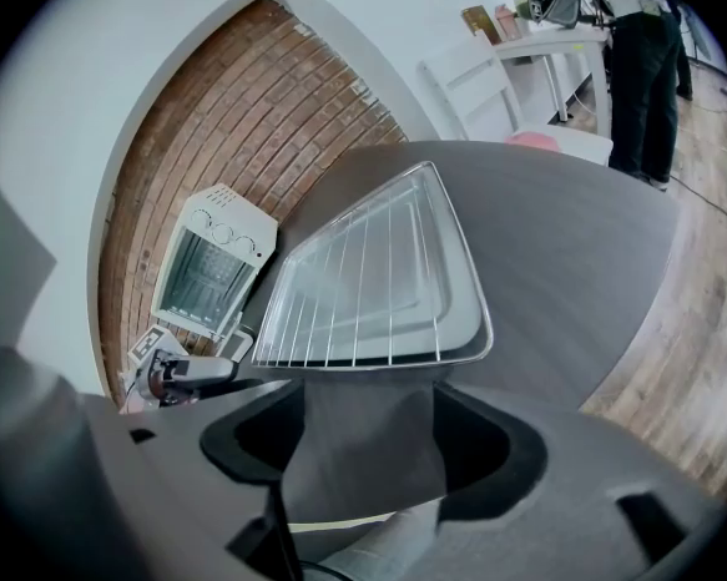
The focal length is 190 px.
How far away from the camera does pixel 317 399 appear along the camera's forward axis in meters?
0.166

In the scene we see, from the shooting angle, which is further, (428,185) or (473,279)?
(428,185)

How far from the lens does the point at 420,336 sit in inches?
4.94

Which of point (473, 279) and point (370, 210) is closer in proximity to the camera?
point (473, 279)

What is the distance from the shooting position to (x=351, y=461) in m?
0.114

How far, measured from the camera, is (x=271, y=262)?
526mm

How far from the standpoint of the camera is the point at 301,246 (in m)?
0.341

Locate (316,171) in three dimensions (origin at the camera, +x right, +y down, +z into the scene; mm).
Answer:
(-179, -448, 631)

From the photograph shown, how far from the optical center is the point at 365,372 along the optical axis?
146 millimetres

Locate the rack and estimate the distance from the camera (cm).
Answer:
[377, 282], 18.6 cm

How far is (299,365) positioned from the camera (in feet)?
0.687

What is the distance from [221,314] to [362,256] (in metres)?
0.692

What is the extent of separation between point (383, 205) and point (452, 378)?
0.219 meters

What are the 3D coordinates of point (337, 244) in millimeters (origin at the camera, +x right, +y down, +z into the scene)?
(-40, -69, 278)

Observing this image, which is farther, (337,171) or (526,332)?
(337,171)

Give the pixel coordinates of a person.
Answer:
(640, 52)

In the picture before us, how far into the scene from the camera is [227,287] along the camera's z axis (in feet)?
2.351

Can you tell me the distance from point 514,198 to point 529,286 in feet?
0.265

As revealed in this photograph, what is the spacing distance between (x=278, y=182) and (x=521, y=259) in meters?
0.758
